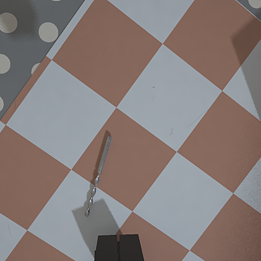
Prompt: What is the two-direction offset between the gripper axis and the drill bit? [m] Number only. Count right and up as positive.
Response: (-0.012, 0.021)

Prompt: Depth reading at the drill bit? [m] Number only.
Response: 0.183

